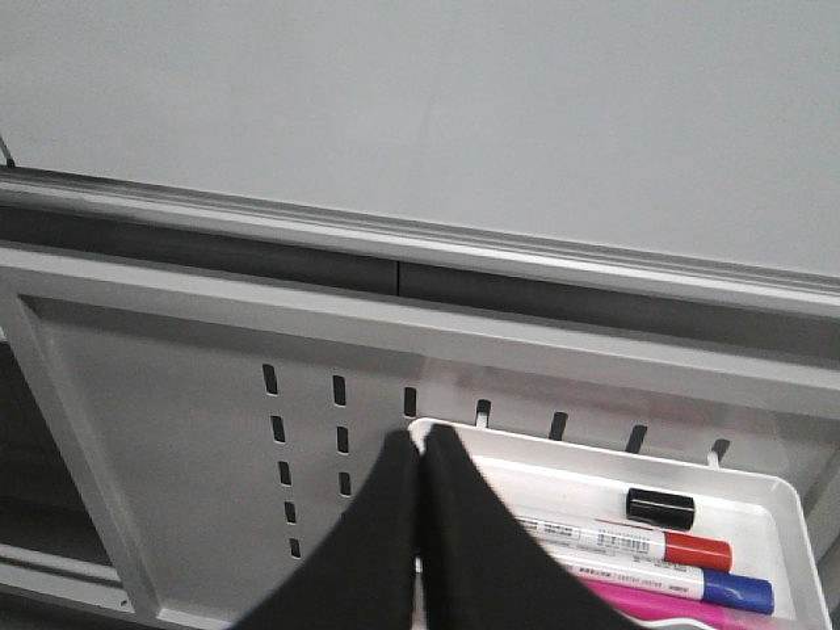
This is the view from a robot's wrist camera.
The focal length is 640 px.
Operator: how wide would u say the loose black cap located at column 659, row 507 is
I need it in mm. Digits only.
Robot: 17
Operator: What is the true 3D distance from the loose black cap located at column 659, row 507 to the white tray located at column 775, row 504? I need it in mm. Digits only.
Robot: 60
